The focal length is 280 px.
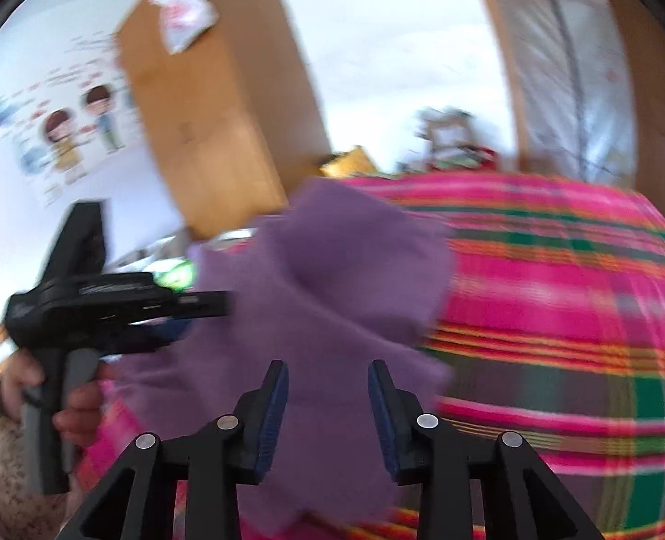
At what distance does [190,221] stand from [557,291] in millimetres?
1712

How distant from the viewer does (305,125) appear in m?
1.26

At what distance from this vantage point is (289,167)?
3.893 feet

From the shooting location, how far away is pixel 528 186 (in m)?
0.39

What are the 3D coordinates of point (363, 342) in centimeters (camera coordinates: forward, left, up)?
(15.2, -1.7, -3.9)

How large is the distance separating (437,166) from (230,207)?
96.3 cm

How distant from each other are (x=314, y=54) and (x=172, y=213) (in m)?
1.23

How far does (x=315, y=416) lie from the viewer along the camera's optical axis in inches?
5.82

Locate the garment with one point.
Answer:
[332, 300]

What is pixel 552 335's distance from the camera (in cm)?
16.2

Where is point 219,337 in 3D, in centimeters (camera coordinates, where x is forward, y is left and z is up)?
(19.4, 8.4, -4.9)

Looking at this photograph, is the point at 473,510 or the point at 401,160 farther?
the point at 401,160

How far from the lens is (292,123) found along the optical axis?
3.864ft

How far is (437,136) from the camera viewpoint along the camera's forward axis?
1.08m

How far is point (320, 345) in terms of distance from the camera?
0.511 ft

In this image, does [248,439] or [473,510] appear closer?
[248,439]

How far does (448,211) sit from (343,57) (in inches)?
49.92

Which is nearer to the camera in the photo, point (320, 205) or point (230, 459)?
point (230, 459)
